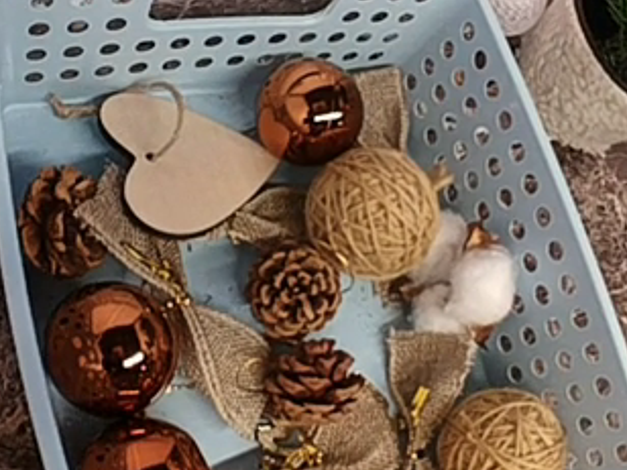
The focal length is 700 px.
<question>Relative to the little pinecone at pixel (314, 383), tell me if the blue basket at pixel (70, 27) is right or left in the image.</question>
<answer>left</answer>
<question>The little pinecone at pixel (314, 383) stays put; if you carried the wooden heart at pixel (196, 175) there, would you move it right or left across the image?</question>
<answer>right</answer>
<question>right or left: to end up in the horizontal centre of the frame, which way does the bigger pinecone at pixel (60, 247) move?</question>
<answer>right</answer>
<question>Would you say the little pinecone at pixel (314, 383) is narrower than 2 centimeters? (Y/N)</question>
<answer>N</answer>
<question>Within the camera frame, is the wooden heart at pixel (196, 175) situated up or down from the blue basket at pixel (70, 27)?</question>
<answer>down</answer>
